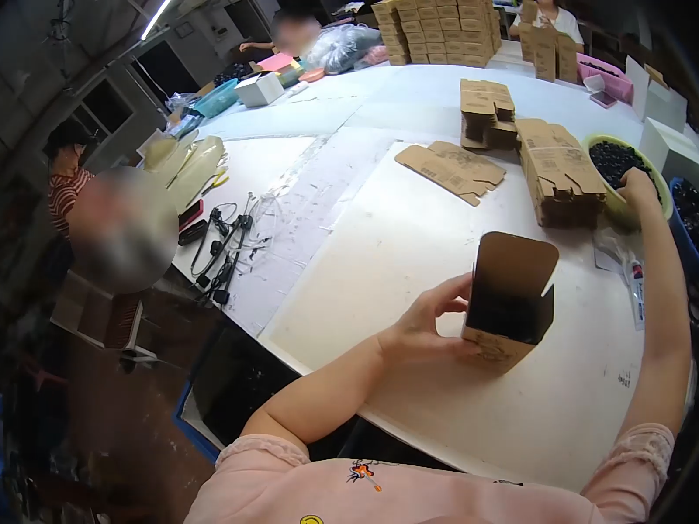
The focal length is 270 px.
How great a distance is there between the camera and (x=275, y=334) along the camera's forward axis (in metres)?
0.43

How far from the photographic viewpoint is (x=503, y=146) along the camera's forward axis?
0.48m

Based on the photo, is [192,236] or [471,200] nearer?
[471,200]

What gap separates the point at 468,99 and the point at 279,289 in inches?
22.48

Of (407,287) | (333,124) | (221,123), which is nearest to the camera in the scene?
(407,287)

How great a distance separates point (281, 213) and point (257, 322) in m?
0.26

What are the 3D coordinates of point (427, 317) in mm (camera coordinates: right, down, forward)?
(81, 56, 265)

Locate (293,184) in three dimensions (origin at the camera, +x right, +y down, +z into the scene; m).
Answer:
(-0.140, -0.199, 0.656)

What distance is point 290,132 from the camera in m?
0.87

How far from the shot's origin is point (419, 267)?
1.359 feet

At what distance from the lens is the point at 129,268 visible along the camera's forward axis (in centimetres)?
123.0

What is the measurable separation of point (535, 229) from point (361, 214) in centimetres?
32.5

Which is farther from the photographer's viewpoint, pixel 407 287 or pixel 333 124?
pixel 333 124

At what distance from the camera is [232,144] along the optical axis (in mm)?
1000

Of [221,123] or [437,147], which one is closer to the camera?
[437,147]

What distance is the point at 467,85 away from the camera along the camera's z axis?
529 millimetres

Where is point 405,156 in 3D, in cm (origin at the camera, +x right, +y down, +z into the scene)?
(13.0, -23.9, 57.2)

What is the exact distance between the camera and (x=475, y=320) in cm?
22.1

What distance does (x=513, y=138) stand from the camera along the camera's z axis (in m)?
0.46

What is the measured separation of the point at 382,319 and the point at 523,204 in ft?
1.08

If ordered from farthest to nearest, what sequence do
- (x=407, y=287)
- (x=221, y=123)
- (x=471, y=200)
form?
(x=221, y=123)
(x=471, y=200)
(x=407, y=287)

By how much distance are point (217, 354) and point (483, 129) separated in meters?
1.15

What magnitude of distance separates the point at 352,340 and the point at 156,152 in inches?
77.60
